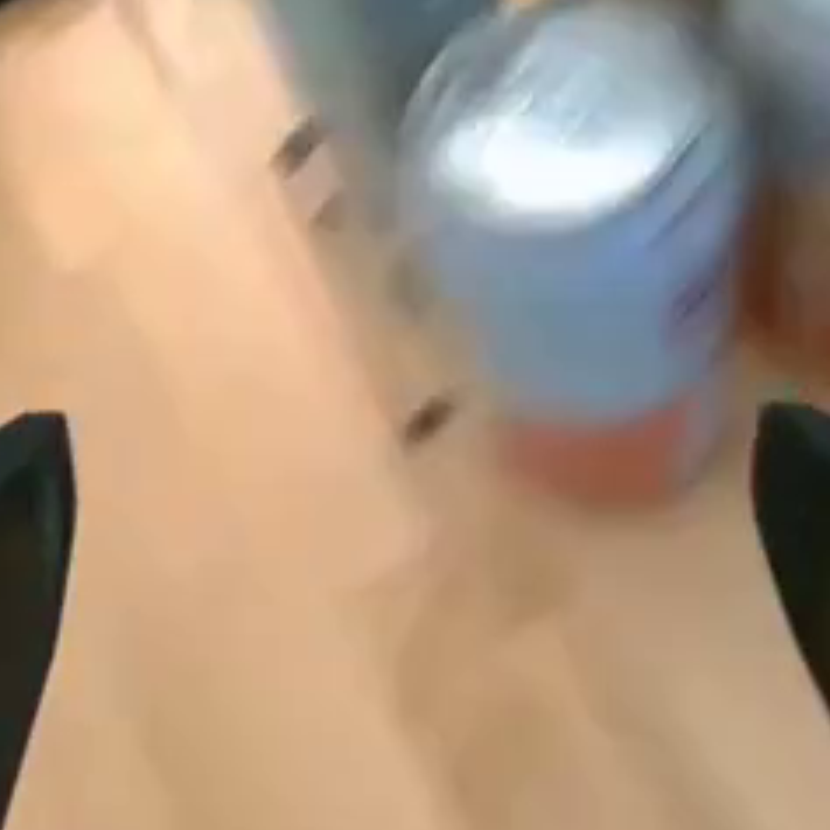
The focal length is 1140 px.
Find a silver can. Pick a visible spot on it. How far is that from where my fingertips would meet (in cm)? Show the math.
Where the fingertips would meet: pixel (427, 480), depth ≈ 10.9 cm
Silver can: pixel (576, 127), depth ≈ 20.6 cm
Forward = object depth − fingertip depth = 20.6 − 10.9 = 9.7 cm
Right of the fingertips ≈ 3.6 cm
Down from the fingertips ≈ -4.7 cm
Total distance = √(forward² + right² + down²) = √(9.7² + 3.6² + (-4.7)²) = 11.4 cm
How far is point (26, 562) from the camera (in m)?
0.089
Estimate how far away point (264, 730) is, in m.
0.429
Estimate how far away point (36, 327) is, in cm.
58.3
